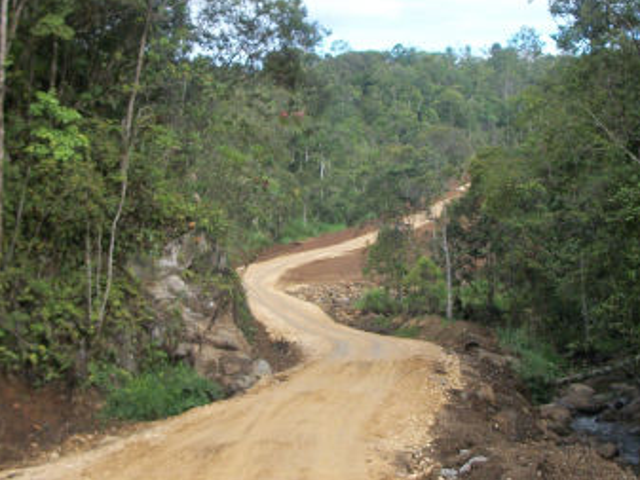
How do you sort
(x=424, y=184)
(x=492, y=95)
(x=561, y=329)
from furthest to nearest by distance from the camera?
(x=492, y=95) > (x=424, y=184) > (x=561, y=329)

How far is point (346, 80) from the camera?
7365 cm

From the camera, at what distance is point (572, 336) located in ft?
67.7

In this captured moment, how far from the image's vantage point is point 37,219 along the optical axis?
1244cm

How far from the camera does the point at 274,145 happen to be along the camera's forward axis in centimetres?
1873

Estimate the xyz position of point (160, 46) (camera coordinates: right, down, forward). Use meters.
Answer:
(-2.96, -3.57, 14.40)

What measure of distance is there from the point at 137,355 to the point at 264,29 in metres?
7.27

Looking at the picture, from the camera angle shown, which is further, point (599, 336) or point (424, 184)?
point (424, 184)

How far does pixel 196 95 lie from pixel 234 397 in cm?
599

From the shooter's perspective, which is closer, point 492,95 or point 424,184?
point 424,184

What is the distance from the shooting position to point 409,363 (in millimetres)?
16515

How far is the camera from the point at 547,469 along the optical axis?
797cm

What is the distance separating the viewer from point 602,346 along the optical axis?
16.1 meters

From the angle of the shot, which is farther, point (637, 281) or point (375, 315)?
point (375, 315)

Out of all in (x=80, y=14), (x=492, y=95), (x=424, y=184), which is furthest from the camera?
(x=492, y=95)

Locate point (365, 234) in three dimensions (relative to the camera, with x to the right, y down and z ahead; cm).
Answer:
(268, -31, 4569)

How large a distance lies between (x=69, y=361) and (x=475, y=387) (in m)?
7.49

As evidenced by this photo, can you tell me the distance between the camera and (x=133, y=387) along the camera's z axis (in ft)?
39.2

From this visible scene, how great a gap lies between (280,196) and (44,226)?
7.80 m

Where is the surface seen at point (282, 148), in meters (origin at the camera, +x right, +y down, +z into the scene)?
(-1.10, -2.59, 22.19)

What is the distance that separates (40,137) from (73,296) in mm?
2759

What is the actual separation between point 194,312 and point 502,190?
33.5 feet

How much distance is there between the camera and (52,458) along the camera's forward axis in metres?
9.54
